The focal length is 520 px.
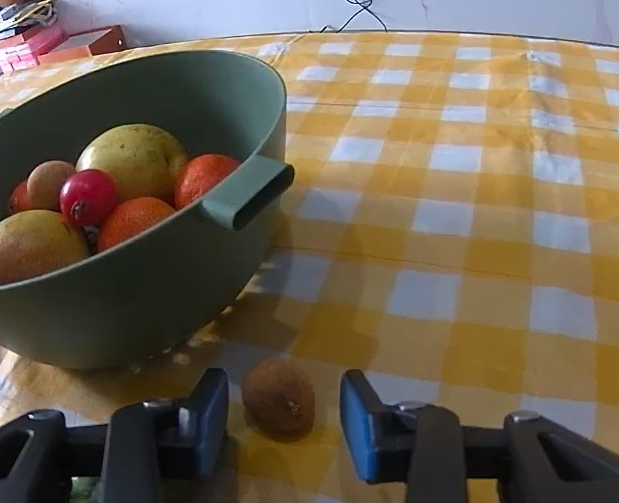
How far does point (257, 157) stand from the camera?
0.18 meters

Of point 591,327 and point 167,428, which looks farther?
point 591,327

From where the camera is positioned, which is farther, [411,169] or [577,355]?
[411,169]

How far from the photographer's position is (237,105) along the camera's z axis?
27.8 centimetres

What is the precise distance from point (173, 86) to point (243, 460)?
0.708ft

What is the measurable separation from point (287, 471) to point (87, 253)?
13.8 cm

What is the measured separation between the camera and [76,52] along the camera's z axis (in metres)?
1.76

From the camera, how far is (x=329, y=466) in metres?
0.18

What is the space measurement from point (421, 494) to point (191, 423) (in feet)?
0.17

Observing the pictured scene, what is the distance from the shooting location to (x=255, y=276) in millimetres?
254

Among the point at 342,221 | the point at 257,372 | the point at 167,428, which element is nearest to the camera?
the point at 167,428

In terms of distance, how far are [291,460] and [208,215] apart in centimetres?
9.3

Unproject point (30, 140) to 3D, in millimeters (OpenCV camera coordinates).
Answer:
(-171, -69, 284)

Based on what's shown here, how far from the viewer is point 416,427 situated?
3.79 inches

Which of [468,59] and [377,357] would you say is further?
[468,59]

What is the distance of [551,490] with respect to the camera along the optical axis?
6.1cm

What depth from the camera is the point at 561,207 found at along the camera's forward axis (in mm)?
259

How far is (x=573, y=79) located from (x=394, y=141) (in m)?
0.18

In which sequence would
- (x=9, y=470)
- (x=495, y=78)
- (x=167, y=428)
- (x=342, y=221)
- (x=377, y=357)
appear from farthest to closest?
1. (x=495, y=78)
2. (x=342, y=221)
3. (x=377, y=357)
4. (x=167, y=428)
5. (x=9, y=470)

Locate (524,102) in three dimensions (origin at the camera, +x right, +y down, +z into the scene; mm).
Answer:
(155, -106, 341)

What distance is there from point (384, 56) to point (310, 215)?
0.22 m

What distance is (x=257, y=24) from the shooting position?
1710mm

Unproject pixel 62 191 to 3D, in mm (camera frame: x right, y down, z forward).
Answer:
(-119, -29, 231)
